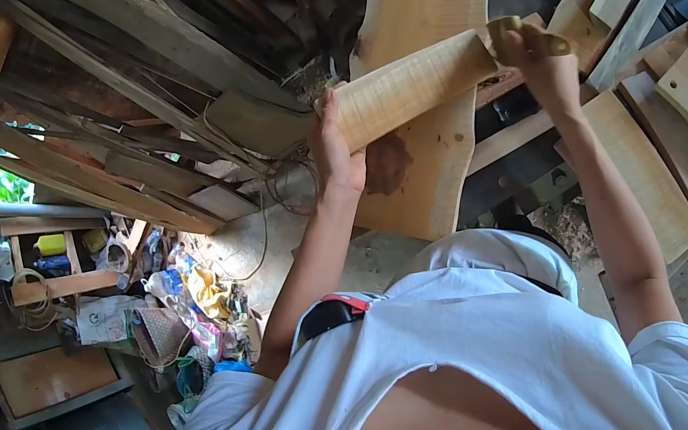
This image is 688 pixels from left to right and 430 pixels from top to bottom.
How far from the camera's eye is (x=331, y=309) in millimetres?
242

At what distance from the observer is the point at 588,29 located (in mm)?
348

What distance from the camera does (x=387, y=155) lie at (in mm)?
514

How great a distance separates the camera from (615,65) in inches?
13.23

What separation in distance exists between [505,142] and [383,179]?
0.20 meters

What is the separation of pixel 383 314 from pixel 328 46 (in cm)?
84.6

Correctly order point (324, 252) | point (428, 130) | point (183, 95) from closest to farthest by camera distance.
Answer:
1. point (324, 252)
2. point (428, 130)
3. point (183, 95)

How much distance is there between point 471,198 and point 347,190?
0.21m

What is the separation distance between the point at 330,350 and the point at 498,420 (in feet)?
0.39

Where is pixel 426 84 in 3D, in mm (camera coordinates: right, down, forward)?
(105, -171, 402)

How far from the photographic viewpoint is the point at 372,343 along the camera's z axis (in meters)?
0.20

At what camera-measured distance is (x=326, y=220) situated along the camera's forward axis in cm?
37.3

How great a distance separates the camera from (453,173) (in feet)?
1.50

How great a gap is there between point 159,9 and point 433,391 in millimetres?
1159

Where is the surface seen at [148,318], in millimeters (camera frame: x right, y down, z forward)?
(-1350, 715, 1907)

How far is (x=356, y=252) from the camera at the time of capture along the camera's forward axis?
1.47 metres

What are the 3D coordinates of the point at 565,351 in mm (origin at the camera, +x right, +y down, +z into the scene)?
(122, 82, 148)

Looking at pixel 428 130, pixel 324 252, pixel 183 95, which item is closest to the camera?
pixel 324 252

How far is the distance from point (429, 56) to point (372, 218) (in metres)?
0.27

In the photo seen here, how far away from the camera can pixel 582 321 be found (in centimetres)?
15.6

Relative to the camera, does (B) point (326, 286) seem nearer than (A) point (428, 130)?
Yes

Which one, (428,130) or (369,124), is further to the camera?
(428,130)
